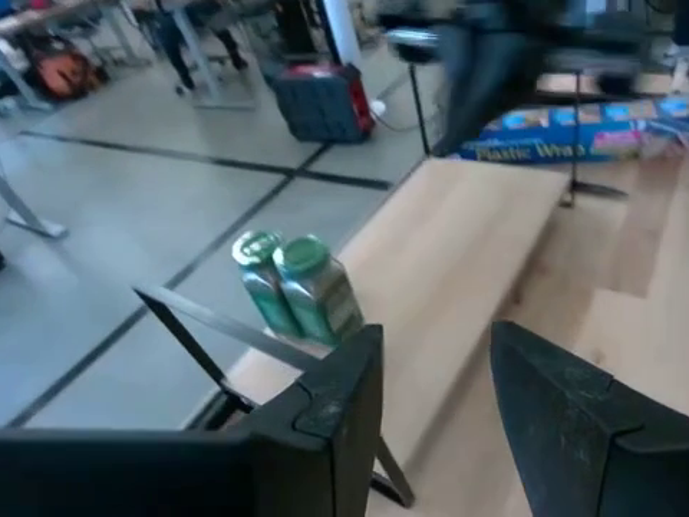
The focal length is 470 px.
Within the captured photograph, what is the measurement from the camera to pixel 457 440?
0.380 meters

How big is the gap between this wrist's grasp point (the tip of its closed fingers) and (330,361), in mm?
35

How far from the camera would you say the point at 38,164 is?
389.7cm

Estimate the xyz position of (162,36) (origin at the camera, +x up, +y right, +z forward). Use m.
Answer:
(1.643, -1.334, 3.585)

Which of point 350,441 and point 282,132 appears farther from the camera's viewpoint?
point 282,132

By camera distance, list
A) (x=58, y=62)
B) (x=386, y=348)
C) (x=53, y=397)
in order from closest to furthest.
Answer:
(x=386, y=348), (x=53, y=397), (x=58, y=62)

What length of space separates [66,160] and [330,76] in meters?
2.500

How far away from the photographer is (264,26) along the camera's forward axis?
11.558ft

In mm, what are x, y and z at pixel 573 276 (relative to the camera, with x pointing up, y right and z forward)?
(-19, 242, 468)

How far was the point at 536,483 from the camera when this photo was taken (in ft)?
0.254

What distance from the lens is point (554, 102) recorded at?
736mm

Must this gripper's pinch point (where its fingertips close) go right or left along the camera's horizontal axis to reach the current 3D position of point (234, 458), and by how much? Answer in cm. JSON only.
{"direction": "left", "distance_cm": 2.9}

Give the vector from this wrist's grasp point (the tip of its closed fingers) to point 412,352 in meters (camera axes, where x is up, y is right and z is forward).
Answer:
(-0.063, 0.040, 0.299)

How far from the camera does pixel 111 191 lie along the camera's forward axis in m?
3.144

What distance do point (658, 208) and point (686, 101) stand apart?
0.527ft

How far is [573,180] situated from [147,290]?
1.541ft

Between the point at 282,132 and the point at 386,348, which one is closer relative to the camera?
the point at 386,348

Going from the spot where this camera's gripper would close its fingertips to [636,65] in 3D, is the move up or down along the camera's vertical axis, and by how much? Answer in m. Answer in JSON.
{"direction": "up", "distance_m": 0.123}

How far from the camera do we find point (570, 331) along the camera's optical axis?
42.1 cm

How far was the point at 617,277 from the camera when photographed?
44.9 centimetres

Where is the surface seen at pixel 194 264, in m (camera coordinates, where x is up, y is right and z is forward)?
(-0.031, -0.692, 2.247)

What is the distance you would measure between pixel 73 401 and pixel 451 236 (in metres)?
1.761

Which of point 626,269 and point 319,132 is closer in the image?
point 626,269

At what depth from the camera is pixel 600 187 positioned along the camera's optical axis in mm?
559

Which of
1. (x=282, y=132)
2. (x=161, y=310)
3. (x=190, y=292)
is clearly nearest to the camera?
(x=161, y=310)

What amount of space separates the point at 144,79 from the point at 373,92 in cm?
304.3

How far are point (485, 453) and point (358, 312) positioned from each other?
16.0 centimetres
